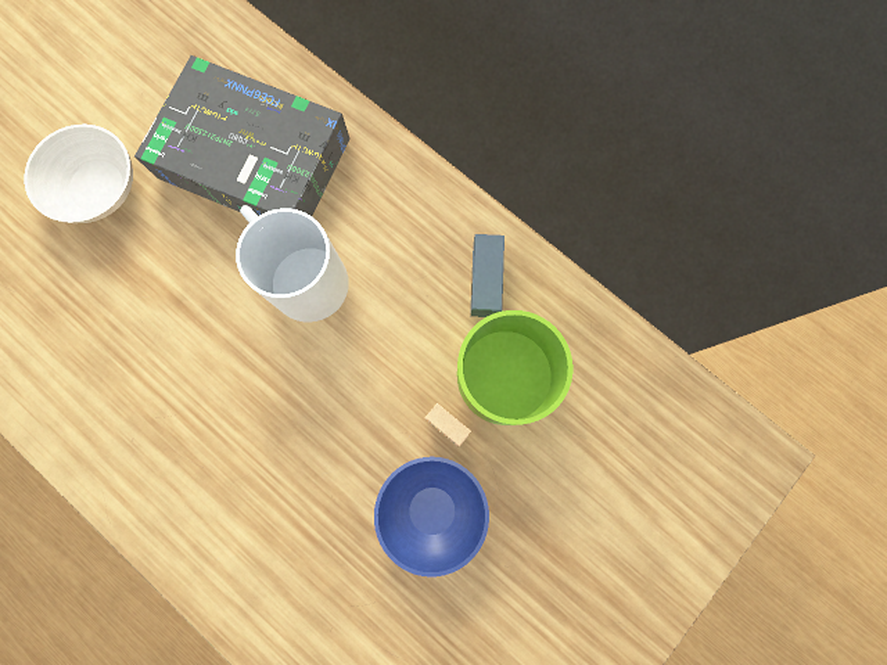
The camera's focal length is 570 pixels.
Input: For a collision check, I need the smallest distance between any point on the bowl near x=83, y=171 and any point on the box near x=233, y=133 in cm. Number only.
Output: 1.2
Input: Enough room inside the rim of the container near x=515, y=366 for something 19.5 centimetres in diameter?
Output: Nope
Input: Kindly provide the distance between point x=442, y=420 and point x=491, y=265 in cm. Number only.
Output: 18.1
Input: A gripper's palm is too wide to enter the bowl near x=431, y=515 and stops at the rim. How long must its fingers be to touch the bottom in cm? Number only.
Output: 3.5
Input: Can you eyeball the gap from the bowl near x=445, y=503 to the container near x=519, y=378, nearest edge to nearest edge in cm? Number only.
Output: 4.9
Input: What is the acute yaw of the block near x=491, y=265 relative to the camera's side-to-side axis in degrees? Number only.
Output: 87
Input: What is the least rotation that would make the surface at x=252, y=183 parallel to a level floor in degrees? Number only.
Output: 0
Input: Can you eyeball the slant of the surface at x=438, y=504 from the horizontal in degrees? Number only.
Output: 0
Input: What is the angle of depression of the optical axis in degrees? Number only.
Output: 79
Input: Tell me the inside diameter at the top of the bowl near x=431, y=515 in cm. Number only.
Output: 10.0
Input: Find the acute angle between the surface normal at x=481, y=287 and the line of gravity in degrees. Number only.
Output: 1
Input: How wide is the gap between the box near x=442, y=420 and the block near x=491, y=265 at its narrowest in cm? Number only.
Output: 10.3
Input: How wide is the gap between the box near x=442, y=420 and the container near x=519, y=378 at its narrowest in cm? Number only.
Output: 1.9
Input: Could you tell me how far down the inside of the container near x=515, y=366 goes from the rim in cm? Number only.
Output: 7.5
